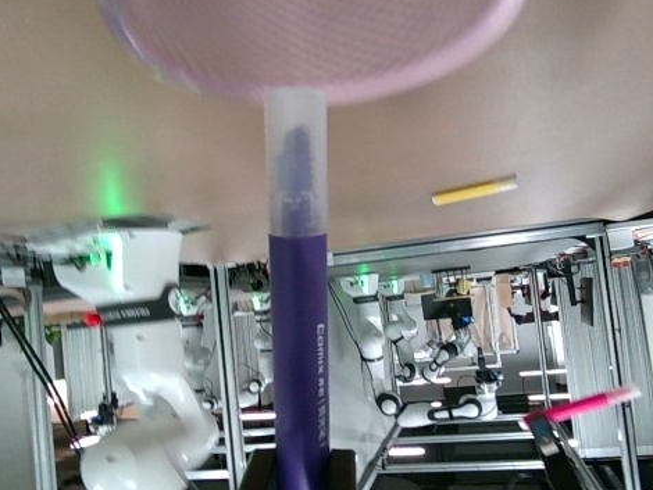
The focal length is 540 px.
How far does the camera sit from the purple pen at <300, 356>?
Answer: about 0.138 meters
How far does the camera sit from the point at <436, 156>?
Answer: about 0.578 meters
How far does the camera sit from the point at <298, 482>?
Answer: about 0.142 meters
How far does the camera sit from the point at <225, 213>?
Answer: about 0.731 meters
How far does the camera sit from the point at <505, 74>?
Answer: about 0.388 meters
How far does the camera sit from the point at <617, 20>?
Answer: about 0.331 meters
